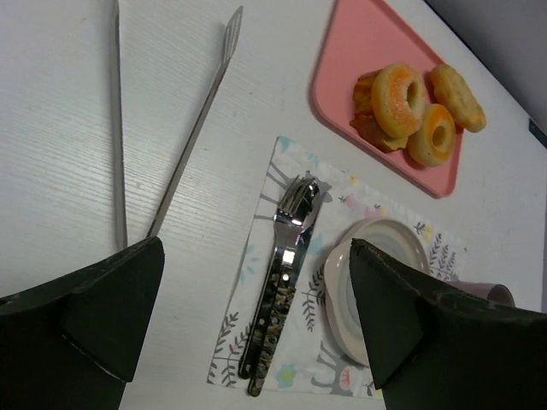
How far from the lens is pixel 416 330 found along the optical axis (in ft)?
0.26

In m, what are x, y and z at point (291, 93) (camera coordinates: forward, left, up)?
(0.392, -0.029, 0.134)

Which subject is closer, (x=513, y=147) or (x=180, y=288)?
(x=180, y=288)

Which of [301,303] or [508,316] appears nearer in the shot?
[508,316]

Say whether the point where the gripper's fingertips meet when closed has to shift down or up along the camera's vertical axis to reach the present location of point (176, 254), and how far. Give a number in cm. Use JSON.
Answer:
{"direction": "down", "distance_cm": 2.5}

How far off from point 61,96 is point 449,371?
1.025 ft

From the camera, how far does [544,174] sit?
0.76 metres

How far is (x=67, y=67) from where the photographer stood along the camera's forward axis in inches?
10.75

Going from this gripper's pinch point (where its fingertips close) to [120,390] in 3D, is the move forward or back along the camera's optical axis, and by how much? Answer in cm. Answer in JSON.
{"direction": "back", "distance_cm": 4.1}

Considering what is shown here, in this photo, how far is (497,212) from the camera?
24.97 inches

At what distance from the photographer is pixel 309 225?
0.38 meters

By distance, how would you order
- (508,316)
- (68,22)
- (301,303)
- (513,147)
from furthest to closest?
(513,147)
(301,303)
(68,22)
(508,316)

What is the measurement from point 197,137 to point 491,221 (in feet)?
1.89

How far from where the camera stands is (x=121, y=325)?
4.30 inches

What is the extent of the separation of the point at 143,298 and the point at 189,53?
0.28 m

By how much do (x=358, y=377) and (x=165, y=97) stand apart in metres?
0.39

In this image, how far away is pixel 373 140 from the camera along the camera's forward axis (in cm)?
43.9

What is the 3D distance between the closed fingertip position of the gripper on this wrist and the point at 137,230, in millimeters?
179

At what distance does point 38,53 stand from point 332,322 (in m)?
0.38

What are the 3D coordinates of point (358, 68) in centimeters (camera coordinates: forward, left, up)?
(45.5, -12.5, 19.0)

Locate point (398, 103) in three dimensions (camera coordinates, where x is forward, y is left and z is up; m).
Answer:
(0.402, -0.159, 0.126)

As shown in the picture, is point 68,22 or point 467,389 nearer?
point 467,389

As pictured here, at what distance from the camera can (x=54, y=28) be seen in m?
0.27

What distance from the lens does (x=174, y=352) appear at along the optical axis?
301 mm

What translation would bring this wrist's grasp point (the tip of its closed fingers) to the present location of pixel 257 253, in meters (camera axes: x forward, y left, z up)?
(0.200, 0.004, -0.030)

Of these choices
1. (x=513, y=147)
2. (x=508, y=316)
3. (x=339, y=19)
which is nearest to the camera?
(x=508, y=316)

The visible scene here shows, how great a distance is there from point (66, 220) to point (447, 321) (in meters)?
0.28
